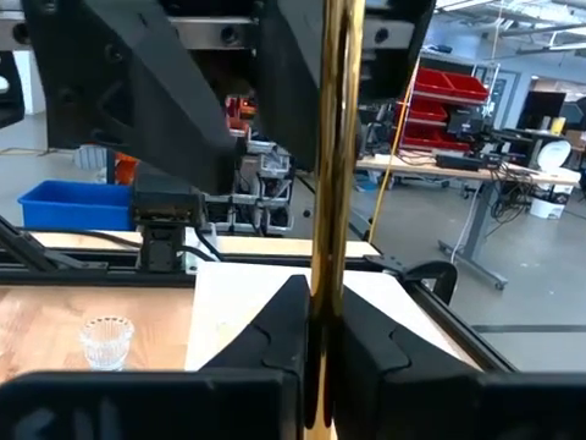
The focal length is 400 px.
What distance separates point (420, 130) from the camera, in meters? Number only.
4.345
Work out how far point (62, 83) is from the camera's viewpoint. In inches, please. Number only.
4.2
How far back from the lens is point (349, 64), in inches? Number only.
2.8
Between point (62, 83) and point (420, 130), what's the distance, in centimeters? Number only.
457.0
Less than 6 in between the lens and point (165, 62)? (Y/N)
Y
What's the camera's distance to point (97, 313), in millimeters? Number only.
431
